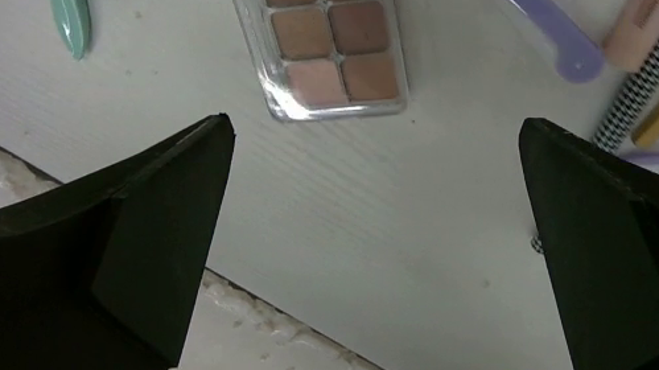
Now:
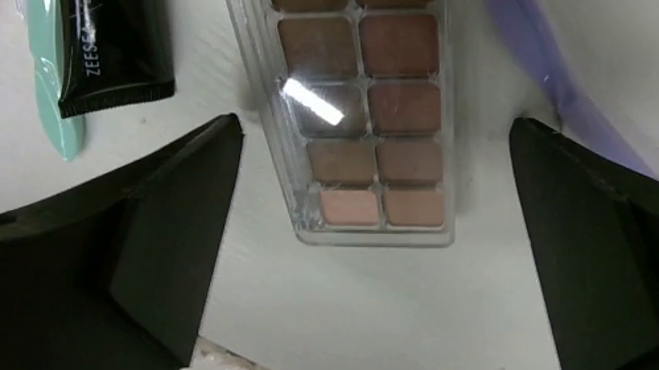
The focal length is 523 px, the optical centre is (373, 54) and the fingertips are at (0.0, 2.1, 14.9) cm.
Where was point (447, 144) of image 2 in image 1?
[388, 4]
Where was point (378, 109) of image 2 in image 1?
out of view
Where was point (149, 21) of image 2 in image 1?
out of view
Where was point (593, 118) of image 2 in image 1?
out of view
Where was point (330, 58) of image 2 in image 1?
out of view
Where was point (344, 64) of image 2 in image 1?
out of view
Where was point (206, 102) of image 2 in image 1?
out of view
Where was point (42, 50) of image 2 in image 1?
out of view
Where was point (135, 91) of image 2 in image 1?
out of view
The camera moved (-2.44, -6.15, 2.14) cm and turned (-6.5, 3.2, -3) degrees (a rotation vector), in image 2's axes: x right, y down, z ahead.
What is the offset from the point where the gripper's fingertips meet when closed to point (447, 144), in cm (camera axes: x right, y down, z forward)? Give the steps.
Match in image 1: (388, 4)
Lens distortion: small
With the camera's turn undone = (388, 4) rotated by (6.5, -3.2, 3) degrees = (363, -57)
Disparity in y = -57 - 144 = -201 px
Pixels from centre = -57 - 54 = -111 px
Depth = (focal length * move down - pixels from centre * move ahead) / disparity = (523 * (-6.15) - (-111) * 2.14) / (-201) = (-3216.45 - (-237.54)) / (-201) = -2978.91 / (-201) = 14.8 cm
Right of the camera = (x - centre x) * depth / focal length = (447 - 373) * 14.8 / 523 = 2.1 cm
Down from the camera = (y - centre y) * depth / focal length = (144 - 54) * 14.8 / 523 = 2.5 cm
From the fingertips = (right, down, depth) - fingertips = (2.1, 2.5, 14.8) - (0.0, 2.1, 14.9) = (2.1, 0.4, -0.1) cm
Would the fingertips close on that exact spot? maybe
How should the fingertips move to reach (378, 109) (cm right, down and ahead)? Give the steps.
Match in image 1: out of view, so can't triangulate
Estimated depth ~ 14.3 cm
Right of the camera = (x - centre x) * depth / focal length = (378 - 373) * 14.3 / 523 = 0.1 cm
Down from the camera = (y - centre y) * depth / focal length = (109 - 54) * 14.3 / 523 = 1.5 cm
From the fingertips = (right, down, depth) - fingertips = (0.1, 1.5, 14.3) - (0.0, 2.1, 14.9) = (0.1, -0.6, -0.6) cm
Would the fingertips close on that exact spot? yes
